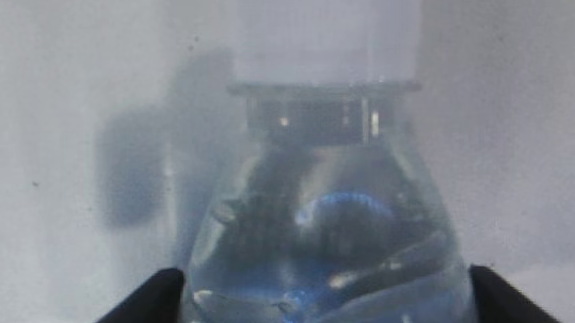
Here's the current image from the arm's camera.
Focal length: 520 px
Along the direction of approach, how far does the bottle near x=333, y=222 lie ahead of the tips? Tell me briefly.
The approach-axis offset between the TCP and the bottle near x=333, y=222 is 0.8 centimeters.
